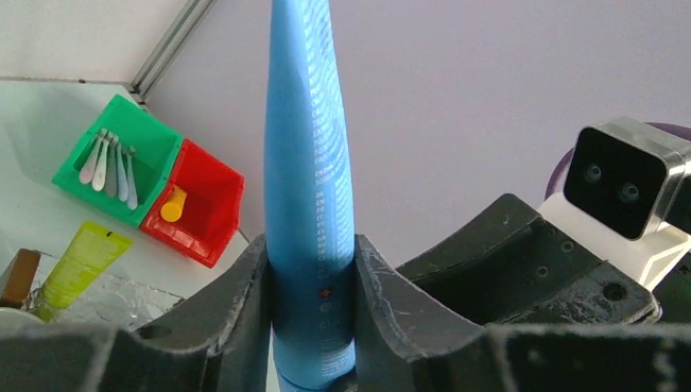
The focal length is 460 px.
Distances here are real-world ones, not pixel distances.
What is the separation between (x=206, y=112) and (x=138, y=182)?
248mm

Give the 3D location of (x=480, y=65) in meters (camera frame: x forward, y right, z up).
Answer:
(0.698, 0.203, 0.198)

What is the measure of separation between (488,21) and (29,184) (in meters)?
0.678

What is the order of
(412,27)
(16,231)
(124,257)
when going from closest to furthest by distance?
(16,231) < (124,257) < (412,27)

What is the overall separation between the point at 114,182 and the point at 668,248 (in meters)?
0.607

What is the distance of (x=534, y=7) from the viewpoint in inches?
26.05

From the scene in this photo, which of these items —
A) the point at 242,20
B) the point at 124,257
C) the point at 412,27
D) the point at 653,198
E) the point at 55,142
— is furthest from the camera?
the point at 242,20

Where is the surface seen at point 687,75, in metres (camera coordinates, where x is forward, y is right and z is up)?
(0.612, 0.445, 0.157)

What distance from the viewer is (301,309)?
0.120 metres

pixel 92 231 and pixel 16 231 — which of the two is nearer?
pixel 92 231

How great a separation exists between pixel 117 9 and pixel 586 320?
2.577ft

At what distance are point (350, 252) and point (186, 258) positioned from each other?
0.617m

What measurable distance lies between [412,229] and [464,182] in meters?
0.116

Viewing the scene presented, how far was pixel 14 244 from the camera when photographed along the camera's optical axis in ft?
1.628

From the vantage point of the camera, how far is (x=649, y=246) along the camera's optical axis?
0.200m

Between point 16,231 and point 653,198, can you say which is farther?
point 16,231

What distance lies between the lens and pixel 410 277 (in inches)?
7.86

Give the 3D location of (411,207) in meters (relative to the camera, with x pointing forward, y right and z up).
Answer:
(0.768, 0.108, -0.019)

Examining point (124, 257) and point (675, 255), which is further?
point (124, 257)

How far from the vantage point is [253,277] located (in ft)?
0.335

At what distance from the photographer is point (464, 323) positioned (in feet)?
0.253

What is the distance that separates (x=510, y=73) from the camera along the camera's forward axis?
68.6cm

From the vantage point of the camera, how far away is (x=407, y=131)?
752 mm
